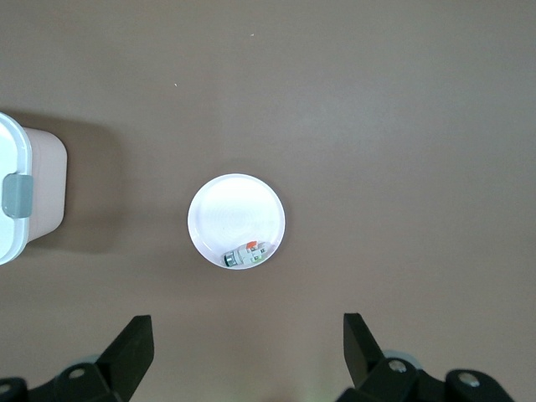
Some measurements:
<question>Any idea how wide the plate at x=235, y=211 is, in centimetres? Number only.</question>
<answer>18.4</answer>
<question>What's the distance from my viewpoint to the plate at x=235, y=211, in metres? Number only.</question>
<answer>0.623</answer>
